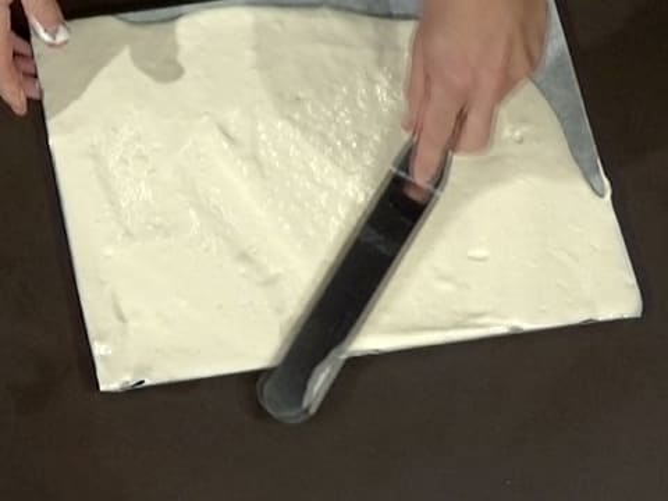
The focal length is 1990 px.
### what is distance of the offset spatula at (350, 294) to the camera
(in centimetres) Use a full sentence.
The offset spatula at (350, 294) has a depth from the camera of 132 cm.

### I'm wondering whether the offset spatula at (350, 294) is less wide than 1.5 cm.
Nope.

